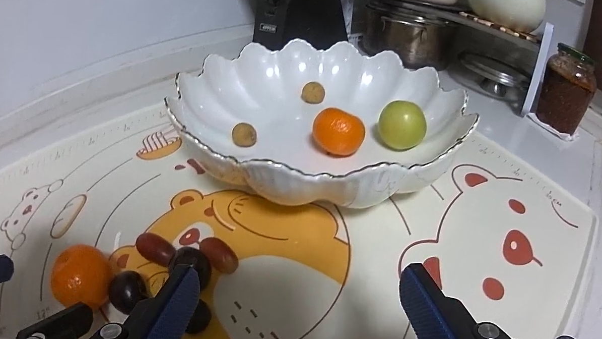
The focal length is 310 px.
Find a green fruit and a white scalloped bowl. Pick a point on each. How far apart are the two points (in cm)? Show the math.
Green fruit: at (401, 121), depth ~ 27.2 cm
White scalloped bowl: at (256, 89), depth ~ 36.1 cm
Offset across the image ~ 15.6 cm
Depth offset = 36.1 - 27.2 = 8.9 cm
Straight-line distance = sqrt(offset across the image**2 + depth offset**2) = sqrt(15.6**2 + 8.9**2) = 18.0 cm
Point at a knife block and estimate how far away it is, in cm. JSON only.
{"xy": [307, 11], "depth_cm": 43.9}
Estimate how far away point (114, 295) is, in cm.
15.3
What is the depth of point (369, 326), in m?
0.168
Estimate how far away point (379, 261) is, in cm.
20.6
